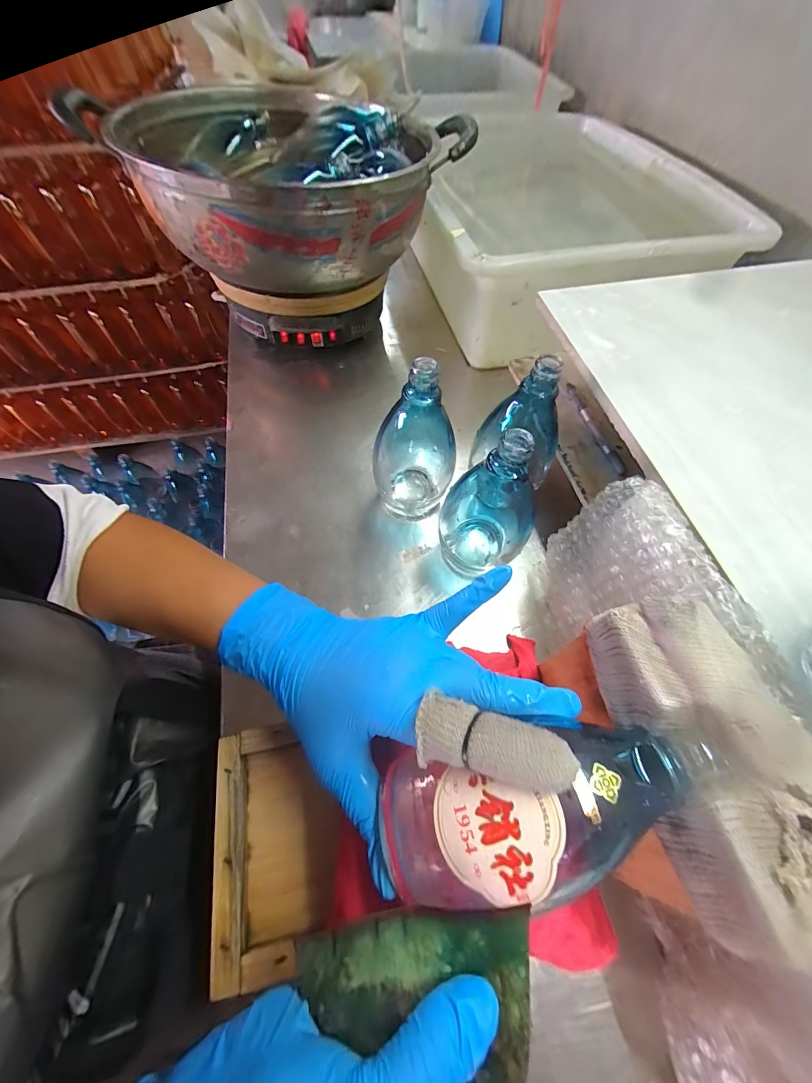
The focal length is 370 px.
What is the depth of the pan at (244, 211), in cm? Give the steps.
Opposite edges: (54, 93), (462, 159)
Actual span: about 50.1 cm
Apparent span = sqrt((462 - 54)^2 + (159 - 93)^2) = 413 px
Distance from the camera = focal length * actual span / apparent span = 370 * 50.1 / 413 = 44.9 cm
